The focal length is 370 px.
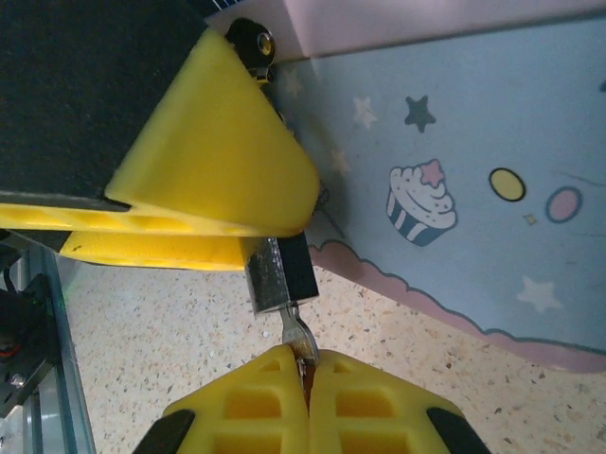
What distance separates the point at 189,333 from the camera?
245mm

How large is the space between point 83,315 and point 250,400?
347mm

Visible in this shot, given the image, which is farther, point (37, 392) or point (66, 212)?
point (37, 392)

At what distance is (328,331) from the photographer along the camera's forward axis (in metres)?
0.183

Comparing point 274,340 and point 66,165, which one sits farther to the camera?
point 274,340

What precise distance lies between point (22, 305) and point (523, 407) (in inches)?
17.58

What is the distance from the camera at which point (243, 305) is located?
0.229 meters

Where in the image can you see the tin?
(454, 189)

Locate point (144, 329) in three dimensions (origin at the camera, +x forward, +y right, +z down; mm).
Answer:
(278, -121, 75)

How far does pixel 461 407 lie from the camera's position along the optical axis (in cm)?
13.2

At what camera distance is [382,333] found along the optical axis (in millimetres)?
166

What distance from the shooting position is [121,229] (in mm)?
72

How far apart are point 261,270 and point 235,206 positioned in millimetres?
27

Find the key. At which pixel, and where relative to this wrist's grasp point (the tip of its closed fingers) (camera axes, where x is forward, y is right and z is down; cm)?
(298, 333), offset (-0.8, -0.3, -1.1)

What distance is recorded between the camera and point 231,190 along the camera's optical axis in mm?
66

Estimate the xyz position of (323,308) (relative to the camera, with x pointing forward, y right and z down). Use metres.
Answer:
(0.192, 0.010, 0.040)

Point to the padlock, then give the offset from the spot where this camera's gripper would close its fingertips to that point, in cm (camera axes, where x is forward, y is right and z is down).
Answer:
(279,274), offset (-1.3, -0.7, -2.5)

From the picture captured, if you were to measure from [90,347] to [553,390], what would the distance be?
328mm

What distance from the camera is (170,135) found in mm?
59
